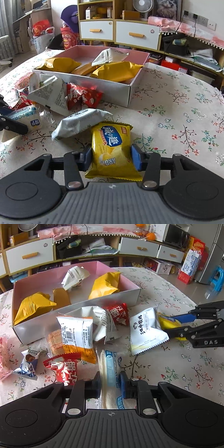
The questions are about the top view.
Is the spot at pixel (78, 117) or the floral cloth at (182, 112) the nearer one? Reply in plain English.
It's the spot at pixel (78, 117).
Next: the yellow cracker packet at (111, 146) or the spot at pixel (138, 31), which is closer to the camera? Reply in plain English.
The yellow cracker packet at (111, 146).
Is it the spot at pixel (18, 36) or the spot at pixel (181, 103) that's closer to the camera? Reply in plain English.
The spot at pixel (181, 103) is nearer.
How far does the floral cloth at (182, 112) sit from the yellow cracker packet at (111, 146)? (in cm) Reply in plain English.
Around 17.2cm, point to point.
